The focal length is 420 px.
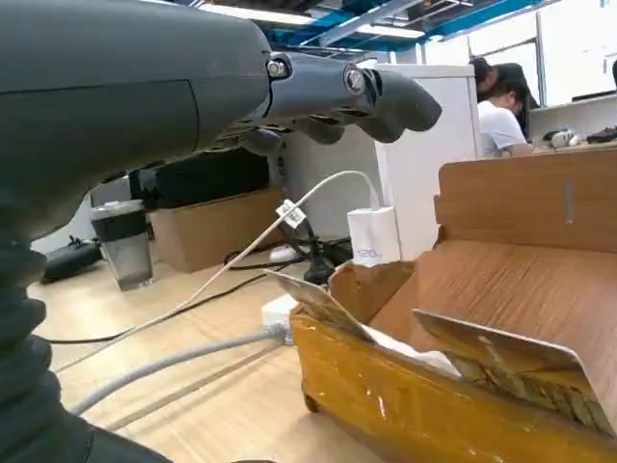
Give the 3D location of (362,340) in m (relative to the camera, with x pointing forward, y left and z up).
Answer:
(0.222, -0.029, -0.058)

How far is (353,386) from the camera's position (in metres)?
0.228

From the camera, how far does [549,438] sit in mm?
136

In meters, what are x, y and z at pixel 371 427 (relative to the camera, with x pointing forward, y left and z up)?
(0.224, -0.034, -0.106)

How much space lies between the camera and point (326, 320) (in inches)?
9.69

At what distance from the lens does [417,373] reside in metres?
0.185

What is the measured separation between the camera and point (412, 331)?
10.95 inches

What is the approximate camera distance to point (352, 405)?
23.6 cm

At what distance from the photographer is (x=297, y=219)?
47.9 centimetres

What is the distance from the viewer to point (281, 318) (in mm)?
388

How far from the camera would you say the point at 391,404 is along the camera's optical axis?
0.203 metres
